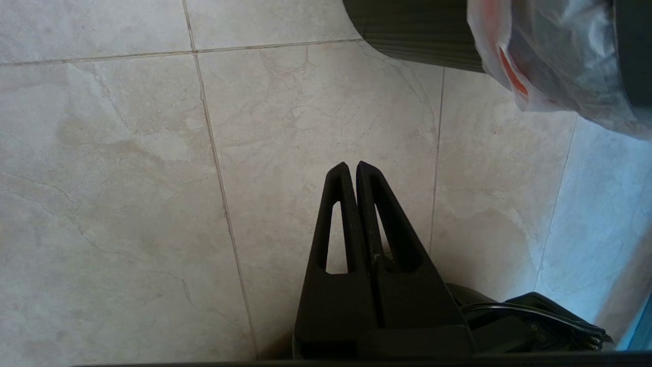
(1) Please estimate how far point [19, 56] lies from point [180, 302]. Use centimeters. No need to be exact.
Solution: 30
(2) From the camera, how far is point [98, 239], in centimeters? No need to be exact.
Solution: 36
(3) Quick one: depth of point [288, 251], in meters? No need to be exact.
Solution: 0.45
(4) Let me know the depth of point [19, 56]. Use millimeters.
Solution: 285
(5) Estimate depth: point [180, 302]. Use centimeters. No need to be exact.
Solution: 42
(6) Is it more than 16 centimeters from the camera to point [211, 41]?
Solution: Yes
